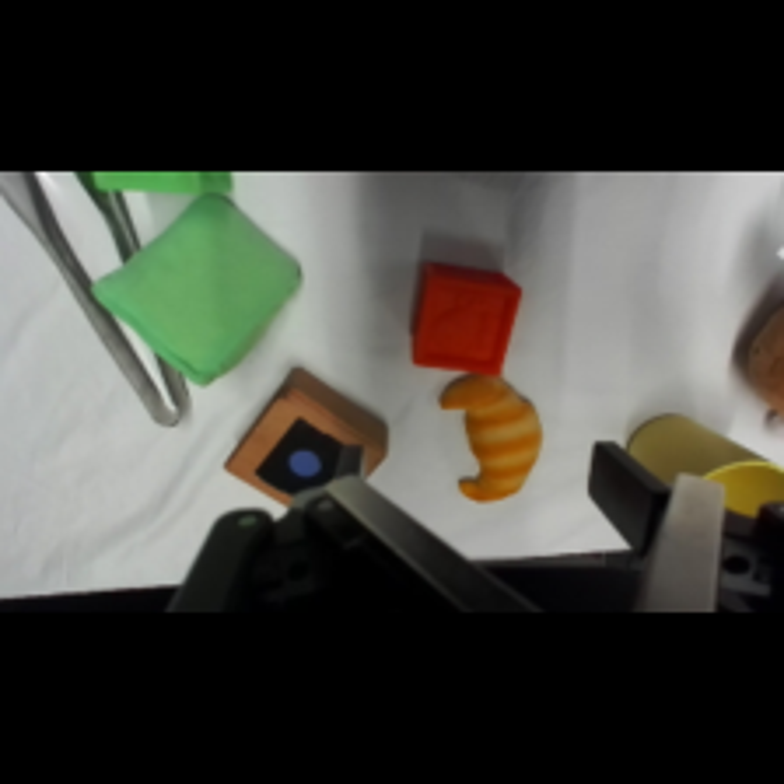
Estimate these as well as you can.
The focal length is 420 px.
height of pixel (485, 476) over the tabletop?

Its height is 19 mm.

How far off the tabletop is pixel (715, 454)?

It's 61 mm up.

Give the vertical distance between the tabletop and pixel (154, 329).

It's 67 mm up.

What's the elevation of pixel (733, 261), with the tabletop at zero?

It's 0 mm up.

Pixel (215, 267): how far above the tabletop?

It's 37 mm up.

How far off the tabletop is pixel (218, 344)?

Its height is 60 mm.

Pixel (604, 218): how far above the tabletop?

It's 0 mm up.

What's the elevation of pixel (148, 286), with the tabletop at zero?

Its height is 56 mm.

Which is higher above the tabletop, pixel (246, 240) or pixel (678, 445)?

It's pixel (678, 445).

